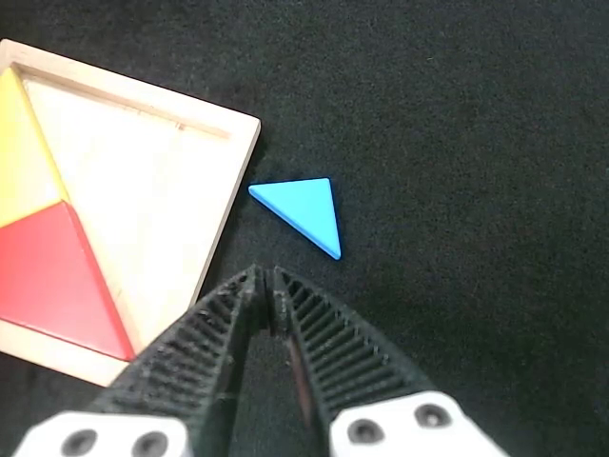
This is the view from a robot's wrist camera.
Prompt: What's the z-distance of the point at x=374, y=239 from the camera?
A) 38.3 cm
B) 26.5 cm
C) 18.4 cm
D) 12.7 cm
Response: C) 18.4 cm

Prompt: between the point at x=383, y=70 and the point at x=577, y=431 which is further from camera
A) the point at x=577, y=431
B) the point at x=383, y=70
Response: B) the point at x=383, y=70

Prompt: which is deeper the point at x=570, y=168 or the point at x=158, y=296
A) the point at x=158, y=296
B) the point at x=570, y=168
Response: B) the point at x=570, y=168

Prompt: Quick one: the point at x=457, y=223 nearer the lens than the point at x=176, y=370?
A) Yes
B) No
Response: B) No

